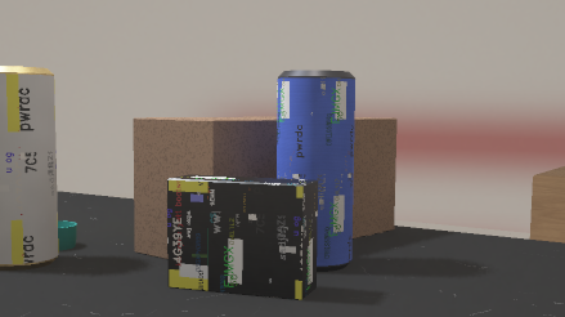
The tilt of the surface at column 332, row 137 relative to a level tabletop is 90°.
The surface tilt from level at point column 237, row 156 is 90°.
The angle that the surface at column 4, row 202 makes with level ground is 90°.
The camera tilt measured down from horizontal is 4°.
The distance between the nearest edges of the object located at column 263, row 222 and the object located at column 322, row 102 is 0.04 m.
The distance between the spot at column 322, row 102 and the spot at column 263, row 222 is 0.10 m.
